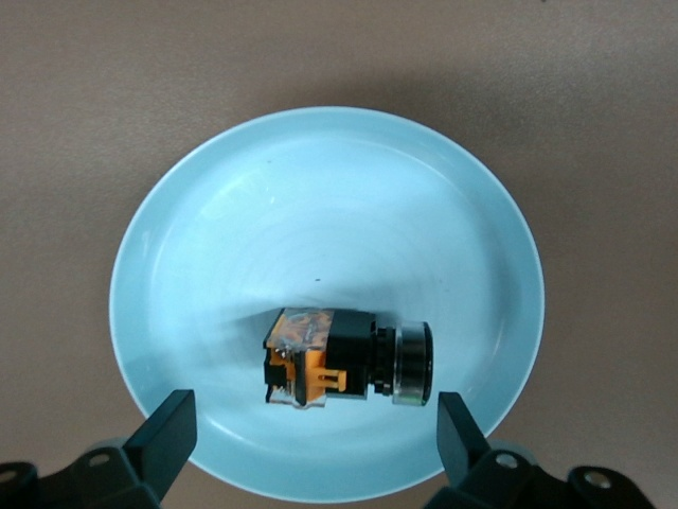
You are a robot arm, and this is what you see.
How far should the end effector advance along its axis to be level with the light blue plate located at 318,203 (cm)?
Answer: 1.7 centimeters
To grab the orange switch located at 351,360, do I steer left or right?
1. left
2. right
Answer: 2
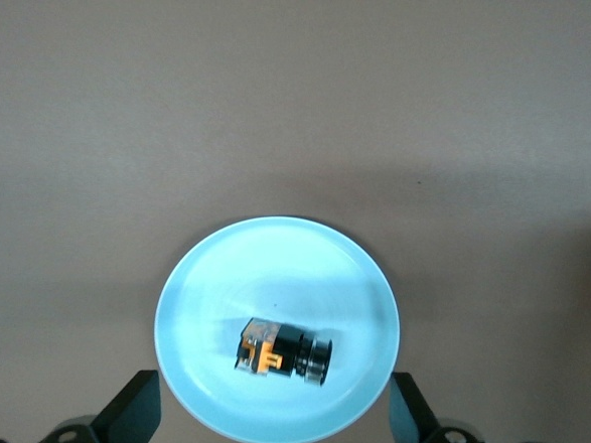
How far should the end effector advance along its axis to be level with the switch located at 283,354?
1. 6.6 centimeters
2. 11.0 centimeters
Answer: 2
